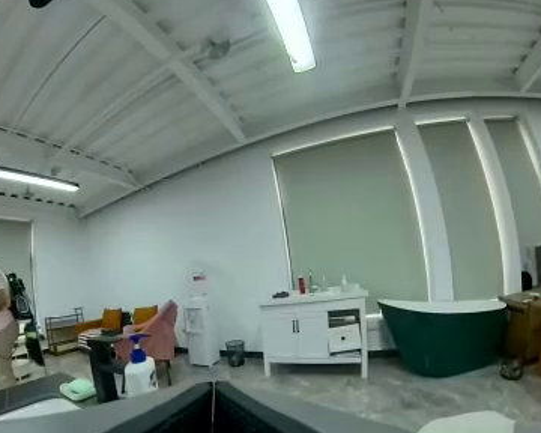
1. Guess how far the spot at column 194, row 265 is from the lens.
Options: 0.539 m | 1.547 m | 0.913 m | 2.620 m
2.620 m
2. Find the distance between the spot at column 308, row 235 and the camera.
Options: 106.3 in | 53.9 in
106.3 in
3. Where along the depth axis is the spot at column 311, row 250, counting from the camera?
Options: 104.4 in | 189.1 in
104.4 in
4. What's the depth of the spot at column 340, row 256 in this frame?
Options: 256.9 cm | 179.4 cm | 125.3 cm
256.9 cm
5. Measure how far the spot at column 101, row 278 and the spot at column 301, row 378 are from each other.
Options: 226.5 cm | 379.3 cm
379.3 cm
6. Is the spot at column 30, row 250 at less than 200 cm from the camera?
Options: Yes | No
No
